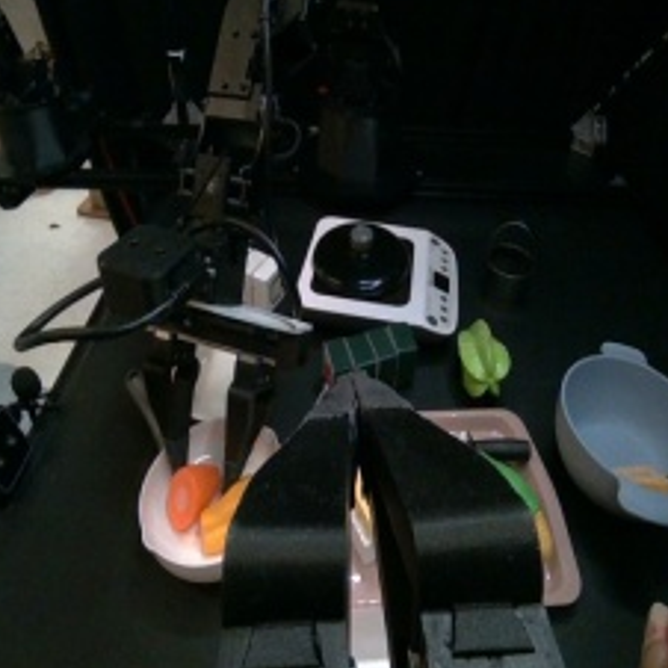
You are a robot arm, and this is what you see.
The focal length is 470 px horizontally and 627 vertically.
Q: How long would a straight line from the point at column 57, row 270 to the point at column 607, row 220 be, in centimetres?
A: ~176.1 cm
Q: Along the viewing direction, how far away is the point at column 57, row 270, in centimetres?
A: 171.2 cm.
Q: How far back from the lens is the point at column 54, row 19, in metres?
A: Roughly 0.743 m.
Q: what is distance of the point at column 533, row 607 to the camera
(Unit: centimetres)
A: Looks like 7.2 cm.
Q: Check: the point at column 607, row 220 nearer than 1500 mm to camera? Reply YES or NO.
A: YES
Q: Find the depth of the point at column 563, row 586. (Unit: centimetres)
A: It's 34.6 cm away.
